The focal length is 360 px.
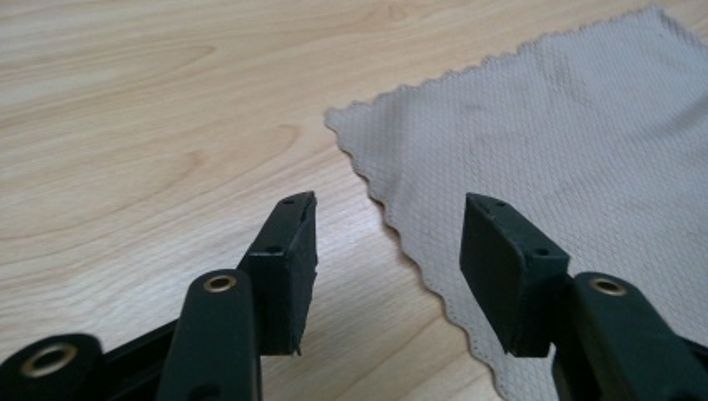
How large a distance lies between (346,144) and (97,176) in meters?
0.098

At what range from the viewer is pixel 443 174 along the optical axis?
157 millimetres

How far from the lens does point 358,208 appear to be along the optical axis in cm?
14.4

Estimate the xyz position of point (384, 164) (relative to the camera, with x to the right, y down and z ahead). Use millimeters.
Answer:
(13, -16, 156)

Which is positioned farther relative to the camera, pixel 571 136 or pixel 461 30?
pixel 461 30

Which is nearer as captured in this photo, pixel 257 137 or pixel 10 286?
pixel 10 286

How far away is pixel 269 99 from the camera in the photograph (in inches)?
6.57

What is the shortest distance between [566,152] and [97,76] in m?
0.220

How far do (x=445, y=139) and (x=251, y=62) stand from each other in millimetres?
101

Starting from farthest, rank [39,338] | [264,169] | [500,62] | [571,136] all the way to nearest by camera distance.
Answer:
[500,62]
[571,136]
[264,169]
[39,338]

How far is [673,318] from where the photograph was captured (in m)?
0.136

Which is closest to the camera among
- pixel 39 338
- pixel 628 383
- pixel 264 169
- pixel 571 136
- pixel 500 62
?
pixel 628 383

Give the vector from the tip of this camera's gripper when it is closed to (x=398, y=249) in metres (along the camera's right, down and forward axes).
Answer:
(0.007, 0.011, 0.024)

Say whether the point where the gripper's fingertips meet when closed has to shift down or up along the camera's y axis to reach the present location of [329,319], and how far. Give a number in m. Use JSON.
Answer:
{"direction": "down", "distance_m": 0.032}

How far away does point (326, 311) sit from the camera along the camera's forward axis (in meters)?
0.123

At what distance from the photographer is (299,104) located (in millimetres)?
168

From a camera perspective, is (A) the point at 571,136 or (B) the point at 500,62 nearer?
(A) the point at 571,136

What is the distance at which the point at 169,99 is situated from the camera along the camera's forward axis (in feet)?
0.525

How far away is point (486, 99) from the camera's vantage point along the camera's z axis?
18.4 cm

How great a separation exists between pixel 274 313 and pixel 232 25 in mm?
170

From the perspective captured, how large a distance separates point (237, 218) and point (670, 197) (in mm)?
191

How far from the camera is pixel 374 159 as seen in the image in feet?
0.514

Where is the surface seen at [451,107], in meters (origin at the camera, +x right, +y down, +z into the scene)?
(0.048, -0.046, 0.178)

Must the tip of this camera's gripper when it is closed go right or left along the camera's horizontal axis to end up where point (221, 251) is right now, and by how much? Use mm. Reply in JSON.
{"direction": "left", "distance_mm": 57}

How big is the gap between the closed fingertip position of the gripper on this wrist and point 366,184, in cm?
3.9

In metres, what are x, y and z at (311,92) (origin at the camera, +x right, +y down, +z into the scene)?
(-0.020, -0.051, 0.172)

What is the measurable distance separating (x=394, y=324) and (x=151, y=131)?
0.125m
